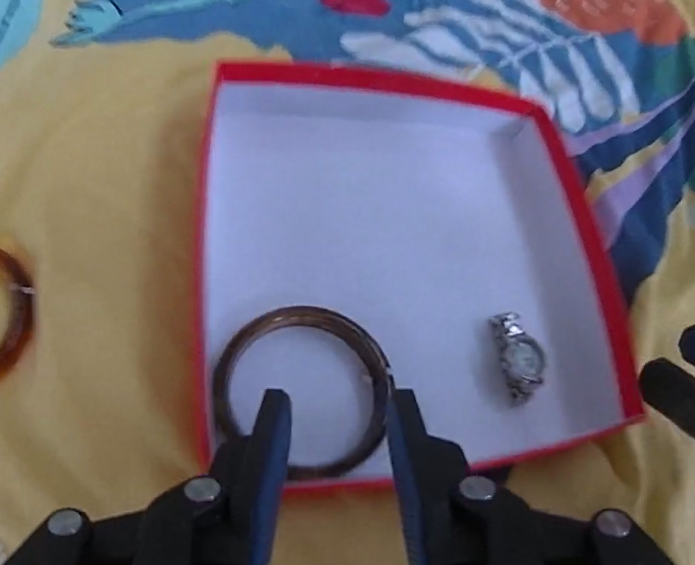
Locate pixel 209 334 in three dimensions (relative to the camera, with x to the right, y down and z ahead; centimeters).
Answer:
(-5.9, 2.2, 18.8)

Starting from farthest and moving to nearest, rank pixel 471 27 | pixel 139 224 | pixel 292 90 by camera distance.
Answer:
pixel 471 27, pixel 292 90, pixel 139 224

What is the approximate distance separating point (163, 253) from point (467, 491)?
173mm

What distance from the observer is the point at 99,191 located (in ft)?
0.679

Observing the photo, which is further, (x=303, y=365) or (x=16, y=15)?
(x=16, y=15)

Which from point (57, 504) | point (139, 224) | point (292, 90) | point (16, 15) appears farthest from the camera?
point (16, 15)

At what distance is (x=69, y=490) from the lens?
14.6cm

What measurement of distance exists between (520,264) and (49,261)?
0.249 metres

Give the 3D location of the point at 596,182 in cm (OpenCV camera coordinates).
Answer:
(17.3, -6.9, 28.1)

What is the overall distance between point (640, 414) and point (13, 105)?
401 millimetres

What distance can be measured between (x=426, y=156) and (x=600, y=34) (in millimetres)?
334

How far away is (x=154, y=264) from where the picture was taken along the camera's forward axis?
198 mm

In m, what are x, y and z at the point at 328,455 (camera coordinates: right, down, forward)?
(-0.008, 0.071, 0.181)

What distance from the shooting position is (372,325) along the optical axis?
0.212 meters

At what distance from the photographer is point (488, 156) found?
0.282 m

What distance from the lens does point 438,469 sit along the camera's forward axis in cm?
8.7

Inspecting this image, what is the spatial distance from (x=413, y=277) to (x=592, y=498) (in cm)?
15.0

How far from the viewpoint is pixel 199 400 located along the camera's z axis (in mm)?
153

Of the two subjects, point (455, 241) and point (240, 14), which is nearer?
point (455, 241)

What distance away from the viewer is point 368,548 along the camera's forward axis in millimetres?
162

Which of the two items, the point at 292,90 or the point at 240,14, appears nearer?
the point at 292,90

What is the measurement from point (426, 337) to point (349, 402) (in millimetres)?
50

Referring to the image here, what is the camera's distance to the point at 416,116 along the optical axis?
26.7 centimetres
